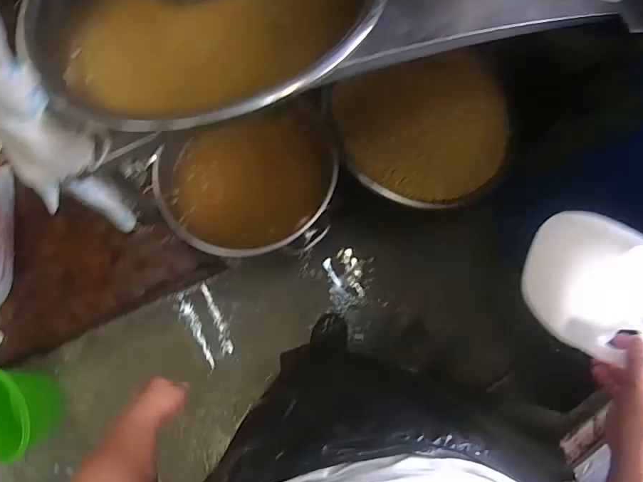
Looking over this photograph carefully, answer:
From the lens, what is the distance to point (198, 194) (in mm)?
1090

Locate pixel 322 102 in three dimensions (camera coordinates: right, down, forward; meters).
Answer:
(0.001, -0.378, 1.158)

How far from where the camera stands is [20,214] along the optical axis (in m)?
1.191

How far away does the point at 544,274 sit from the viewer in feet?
1.793

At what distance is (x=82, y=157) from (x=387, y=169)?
787 millimetres

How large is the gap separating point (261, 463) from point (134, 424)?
25.4 cm

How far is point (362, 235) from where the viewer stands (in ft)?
4.721

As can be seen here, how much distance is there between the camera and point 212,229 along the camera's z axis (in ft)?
3.546

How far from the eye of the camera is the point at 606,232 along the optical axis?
0.468 meters

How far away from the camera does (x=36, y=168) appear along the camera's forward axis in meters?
0.495

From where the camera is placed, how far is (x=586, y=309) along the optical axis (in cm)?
47.7

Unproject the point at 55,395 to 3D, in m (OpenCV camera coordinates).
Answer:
(-0.972, 0.537, 1.305)

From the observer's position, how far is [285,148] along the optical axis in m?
1.157

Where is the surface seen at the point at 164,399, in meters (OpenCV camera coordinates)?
(-0.236, 0.230, 0.590)
